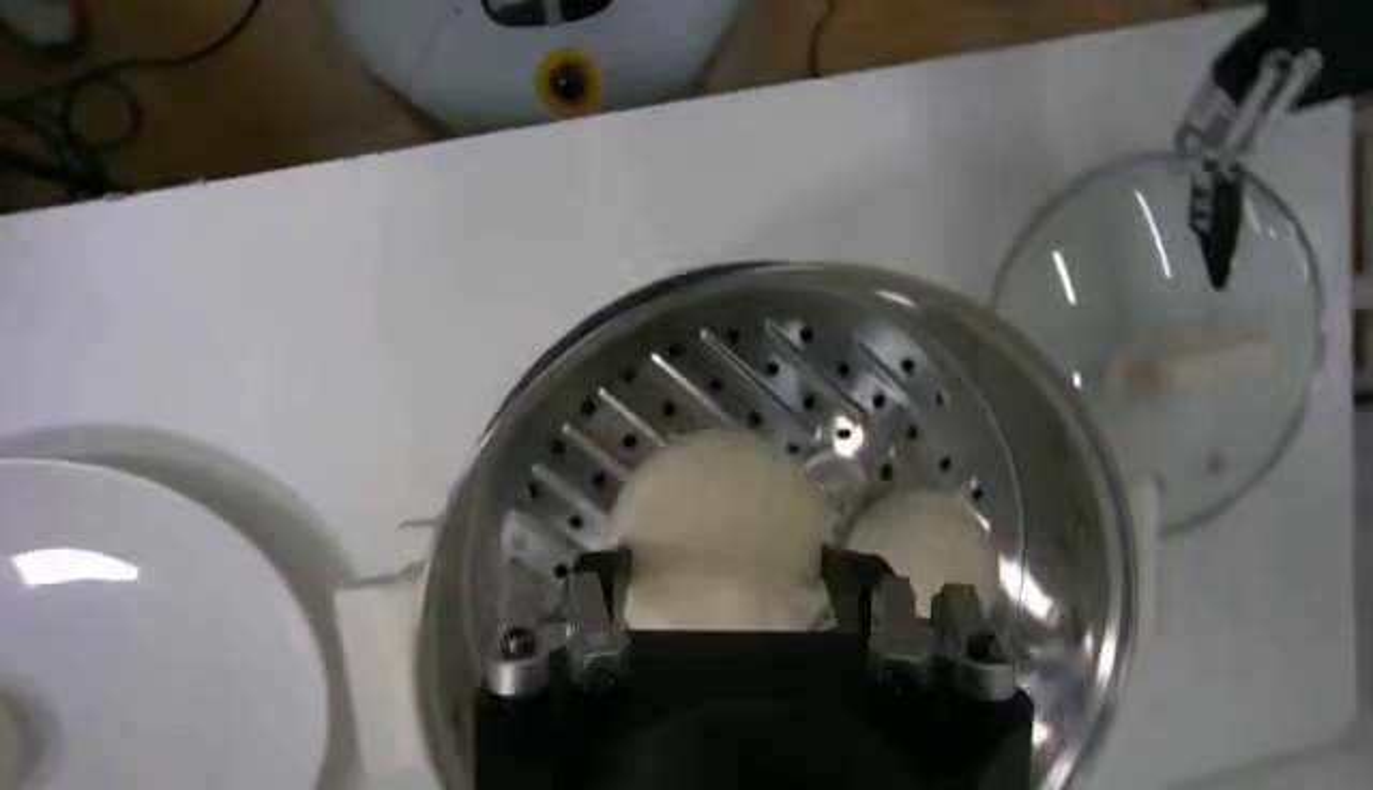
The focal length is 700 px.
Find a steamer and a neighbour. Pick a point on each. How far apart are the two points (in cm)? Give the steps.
Steamer: at (1009, 460), depth ≈ 34.8 cm
Neighbour: at (923, 544), depth ≈ 32.0 cm
Gap across the image ≈ 6.3 cm
Depth gap = 34.8 - 32.0 = 2.8 cm
Straight-line distance = √(gap across the image² + depth gap²) = √(6.3² + 2.8²) = 6.9 cm
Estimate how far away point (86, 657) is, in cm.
43.6
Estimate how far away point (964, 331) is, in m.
0.30
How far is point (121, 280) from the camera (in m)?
0.41
